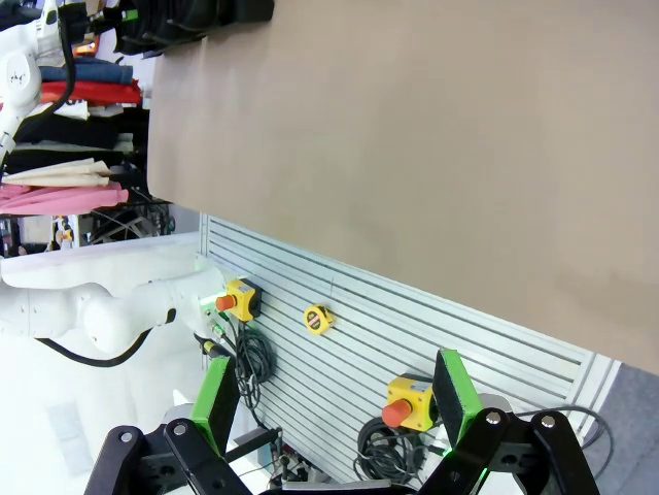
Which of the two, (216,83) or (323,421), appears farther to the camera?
(323,421)

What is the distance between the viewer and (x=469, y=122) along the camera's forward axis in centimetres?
37.2

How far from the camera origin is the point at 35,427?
131.2 cm

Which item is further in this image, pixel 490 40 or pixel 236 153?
pixel 236 153

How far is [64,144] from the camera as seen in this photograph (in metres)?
1.38

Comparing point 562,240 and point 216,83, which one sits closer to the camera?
point 562,240

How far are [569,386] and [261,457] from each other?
2.726ft

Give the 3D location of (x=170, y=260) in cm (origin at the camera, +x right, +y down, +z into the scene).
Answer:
(-90.4, 3.9, 198.0)

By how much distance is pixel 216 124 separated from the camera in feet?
2.25

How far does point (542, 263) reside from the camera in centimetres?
34.3

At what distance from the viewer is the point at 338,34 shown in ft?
1.52

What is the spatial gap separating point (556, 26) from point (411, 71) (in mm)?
184

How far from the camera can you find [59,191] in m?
1.45

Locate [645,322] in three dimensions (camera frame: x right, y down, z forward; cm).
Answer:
(31.2, 6.8, 27.0)

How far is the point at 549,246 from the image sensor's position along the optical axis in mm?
335

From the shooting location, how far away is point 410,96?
1.355ft

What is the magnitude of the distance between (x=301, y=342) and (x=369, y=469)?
320 mm

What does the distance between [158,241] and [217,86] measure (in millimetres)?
1585

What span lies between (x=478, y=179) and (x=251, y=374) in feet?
2.54

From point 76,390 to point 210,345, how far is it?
3.735ft

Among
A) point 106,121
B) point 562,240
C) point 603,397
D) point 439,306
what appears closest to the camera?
point 562,240

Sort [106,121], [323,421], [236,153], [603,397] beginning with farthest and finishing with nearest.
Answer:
1. [106,121]
2. [323,421]
3. [236,153]
4. [603,397]

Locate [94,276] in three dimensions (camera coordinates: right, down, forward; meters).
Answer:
(-1.217, 0.120, 1.657)
